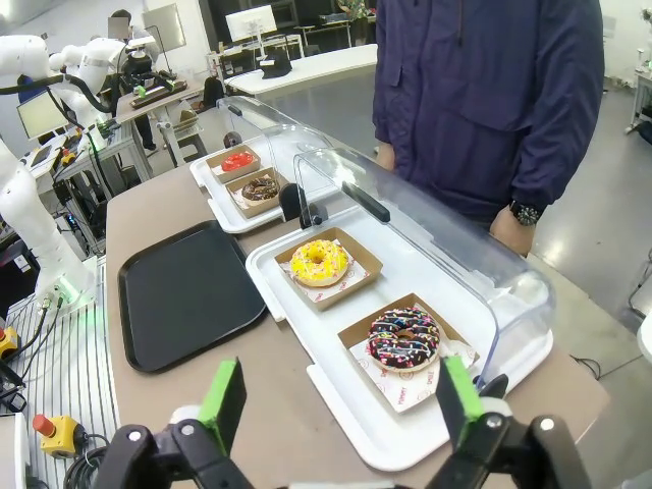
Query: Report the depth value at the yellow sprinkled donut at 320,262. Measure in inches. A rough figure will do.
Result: About 24 inches.
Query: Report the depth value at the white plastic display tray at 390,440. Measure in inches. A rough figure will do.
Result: About 15 inches.
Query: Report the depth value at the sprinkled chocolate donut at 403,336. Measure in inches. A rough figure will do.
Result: About 18 inches.
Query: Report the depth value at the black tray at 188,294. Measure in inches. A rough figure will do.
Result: About 25 inches.
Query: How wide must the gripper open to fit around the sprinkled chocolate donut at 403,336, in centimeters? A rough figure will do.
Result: Somewhere near 9 centimeters.
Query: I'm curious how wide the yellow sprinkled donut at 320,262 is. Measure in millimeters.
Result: Best guess: 92 millimeters.
